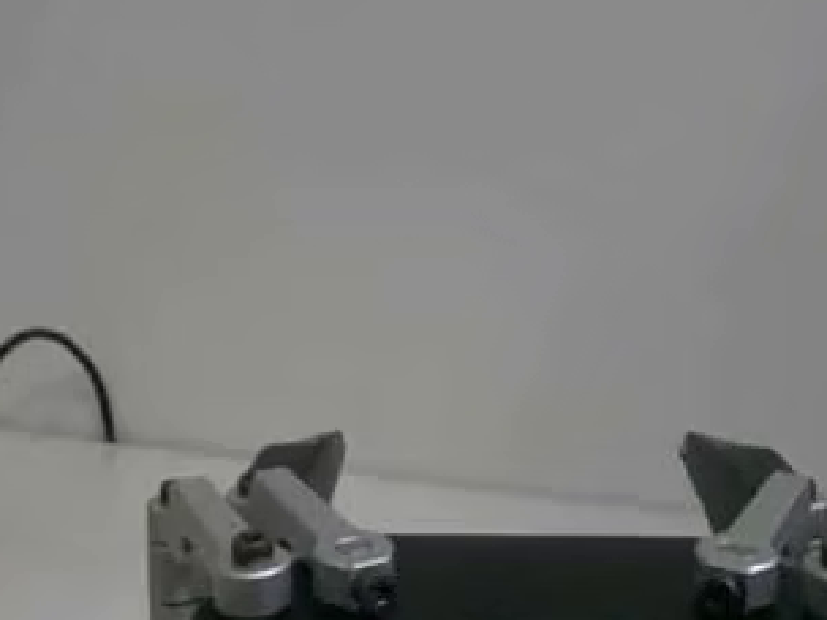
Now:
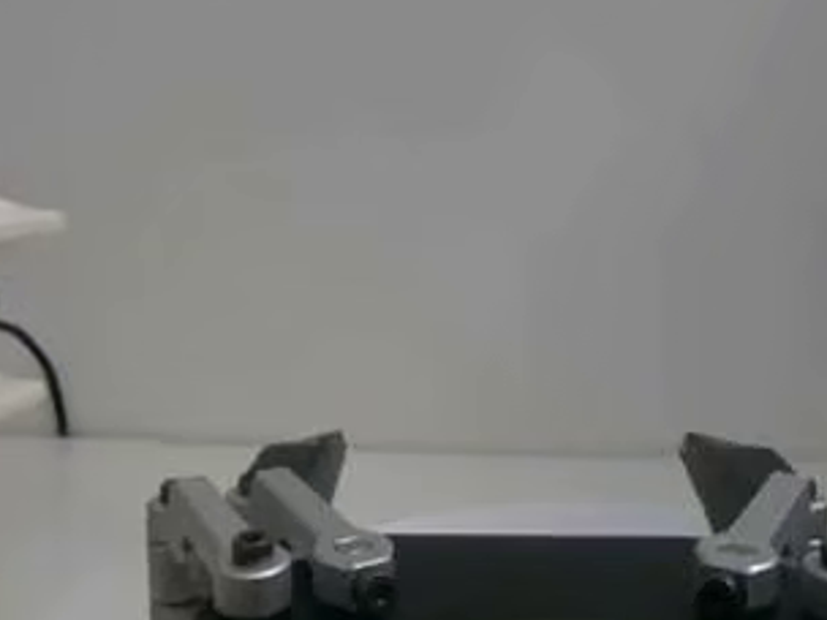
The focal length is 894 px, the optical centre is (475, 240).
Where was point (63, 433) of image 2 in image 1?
[110, 438]
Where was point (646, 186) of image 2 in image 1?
[714, 210]
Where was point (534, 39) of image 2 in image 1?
[590, 42]
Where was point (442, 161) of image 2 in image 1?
[486, 177]
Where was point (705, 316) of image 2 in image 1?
[779, 359]
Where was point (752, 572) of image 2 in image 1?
on the gripper
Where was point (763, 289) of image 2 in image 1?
out of view
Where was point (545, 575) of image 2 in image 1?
on the gripper
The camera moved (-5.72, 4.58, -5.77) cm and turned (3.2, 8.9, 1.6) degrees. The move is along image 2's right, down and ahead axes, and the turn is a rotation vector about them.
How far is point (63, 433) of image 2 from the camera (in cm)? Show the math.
Match in image 1: (110, 438)
Lens distortion: small
Corrected for the turn = (110, 438) rotated by (-3.2, -8.9, -1.6) degrees = (-65, 523)
Disparity in x = -65 - 63 = -128 px
Pixels from centre = -65 - 475 = -540 px
Depth = (focal length * move right - pixels from centre * move ahead) / disparity = (894 * (-5.72) - (-540) * (-5.77)) / (-128) = (-5113.68 - 3115.8) / (-128) = -8229.48 / (-128) = 64.3 cm
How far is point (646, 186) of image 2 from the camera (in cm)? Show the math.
Match in image 1: (714, 210)
Lens distortion: small
Corrected for the turn = (714, 210) rotated by (-3.2, -8.9, -1.6) degrees = (570, 256)
Disparity in x = 570 - 646 = -76 px
Pixels from centre = 570 - 475 = 95 px
Depth = (focal length * move right - pixels from centre * move ahead) / disparity = (894 * (-5.72) - 95 * (-5.77)) / (-76) = (-5113.68 - (-548.15)) / (-76) = -4565.53 / (-76) = 60.1 cm
